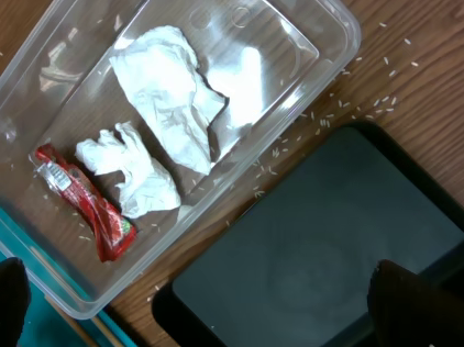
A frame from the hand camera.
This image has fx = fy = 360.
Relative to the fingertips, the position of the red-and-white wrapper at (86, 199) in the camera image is higher.
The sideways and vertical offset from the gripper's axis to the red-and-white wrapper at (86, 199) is 11.5 cm left and 12.9 cm down.
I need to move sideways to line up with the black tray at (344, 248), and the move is 13.8 cm right.
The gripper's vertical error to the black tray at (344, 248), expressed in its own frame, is 15.4 cm down.
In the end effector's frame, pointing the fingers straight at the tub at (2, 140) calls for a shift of 18.8 cm left and 6.4 cm down.
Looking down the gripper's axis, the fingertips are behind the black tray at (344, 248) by 19.4 cm.
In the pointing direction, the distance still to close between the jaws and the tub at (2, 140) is 24.0 cm.
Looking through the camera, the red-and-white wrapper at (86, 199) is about 36.6 cm away.
